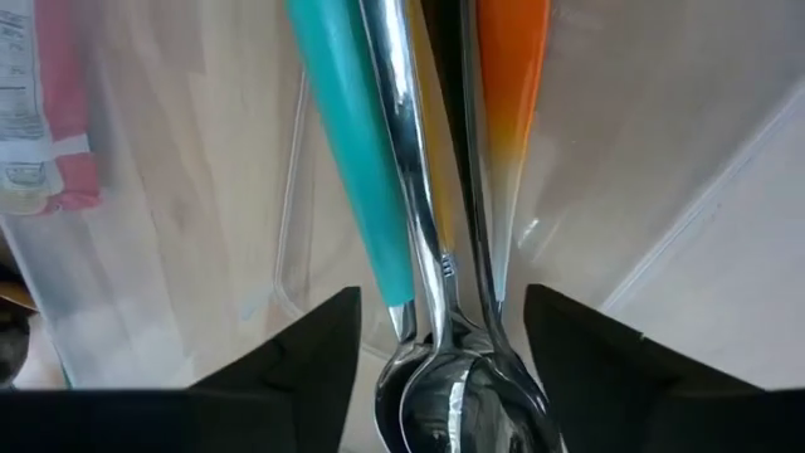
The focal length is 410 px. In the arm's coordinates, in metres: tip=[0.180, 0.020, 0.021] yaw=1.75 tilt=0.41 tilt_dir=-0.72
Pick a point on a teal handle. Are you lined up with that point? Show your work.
Teal handle: pixel (355, 151)
Spot straight below the gripper: (443, 301)
Error right in the image ≈ -0.021 m
Error up in the image ≈ 0.042 m
Image right, in the arm's axes = (cos(yaw), sin(yaw)) = (cos(1.75), sin(1.75)) = (-0.178, 0.984)
Image up, in the arm's axes = (-sin(yaw), cos(yaw)) = (-0.984, -0.178)
Move = error right · image right + error up · image up = -0.021 · (-0.178, 0.984) + 0.042 · (-0.984, -0.178) = (-0.038, -0.028) m
Target = tip + move = (0.180, 0.020) + (-0.038, -0.028) = (0.142, -0.008) m
Length of the move = √((-0.038)² + (-0.028)²) = 0.047 m
Lined up (within 0.02 m)? 0.047 ≥ 0.02, so no
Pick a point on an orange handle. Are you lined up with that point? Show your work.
Orange handle: pixel (510, 88)
Spot straight below the gripper: (443, 301)
Error right in the image ≈ 0.008 m
Error up in the image ≈ 0.052 m
Image right, in the arm's axes = (cos(yaw), sin(yaw)) = (cos(1.75), sin(1.75)) = (-0.178, 0.984)
Image up, in the arm's axes = (-sin(yaw), cos(yaw)) = (-0.984, -0.178)
Move = error right · image right + error up · image up = 0.008 · (-0.178, 0.984) + 0.052 · (-0.984, -0.178) = (-0.053, -0.001) m
Target = tip + move = (0.180, 0.020) + (-0.053, -0.001) = (0.127, 0.019) m
Length of the move = √((-0.053)² + (-0.001)²) = 0.053 m
Lined up (within 0.02 m)? 0.053 ≥ 0.02, so no
